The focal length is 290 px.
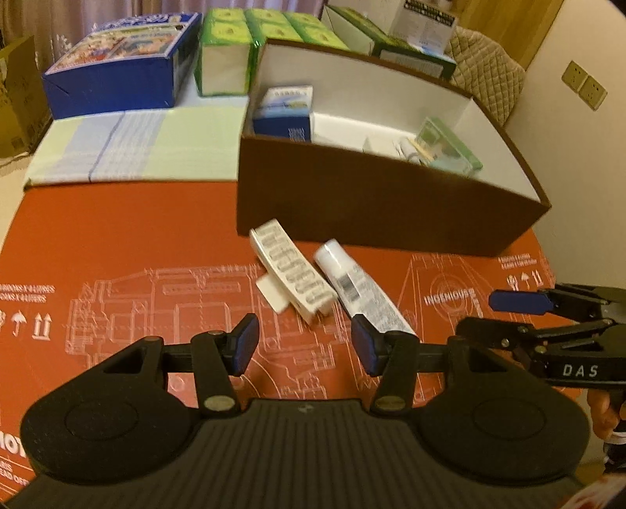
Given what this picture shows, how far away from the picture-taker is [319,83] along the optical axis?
37.7 cm

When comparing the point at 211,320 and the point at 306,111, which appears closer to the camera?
the point at 211,320

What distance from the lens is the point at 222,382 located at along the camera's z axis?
0.070 metres

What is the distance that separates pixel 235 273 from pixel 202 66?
0.313m

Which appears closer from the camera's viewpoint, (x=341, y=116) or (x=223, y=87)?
(x=223, y=87)

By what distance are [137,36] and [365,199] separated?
17.96 inches

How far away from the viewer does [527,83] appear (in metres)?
0.668

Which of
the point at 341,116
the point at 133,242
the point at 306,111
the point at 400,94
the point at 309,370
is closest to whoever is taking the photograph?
the point at 309,370

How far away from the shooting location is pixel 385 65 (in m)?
0.348

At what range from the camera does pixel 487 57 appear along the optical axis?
22.62 inches

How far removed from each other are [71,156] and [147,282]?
9.19 inches

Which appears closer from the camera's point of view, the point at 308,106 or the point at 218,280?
the point at 218,280

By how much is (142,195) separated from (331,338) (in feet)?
0.801

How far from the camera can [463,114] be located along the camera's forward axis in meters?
0.401

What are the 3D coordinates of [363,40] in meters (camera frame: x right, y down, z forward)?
(0.100, -0.365, 0.409)

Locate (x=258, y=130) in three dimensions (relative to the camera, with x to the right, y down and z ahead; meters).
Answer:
(-0.054, -0.132, 0.303)

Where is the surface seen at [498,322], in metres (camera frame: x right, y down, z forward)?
(0.115, 0.044, 0.143)

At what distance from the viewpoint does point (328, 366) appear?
228mm

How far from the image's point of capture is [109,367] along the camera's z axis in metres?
0.067

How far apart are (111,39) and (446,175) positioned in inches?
21.21

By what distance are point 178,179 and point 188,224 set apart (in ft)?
0.212

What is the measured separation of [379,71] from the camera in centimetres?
35.7

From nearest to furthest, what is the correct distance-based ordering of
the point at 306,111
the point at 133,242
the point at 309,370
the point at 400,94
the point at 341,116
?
the point at 309,370 → the point at 133,242 → the point at 306,111 → the point at 400,94 → the point at 341,116
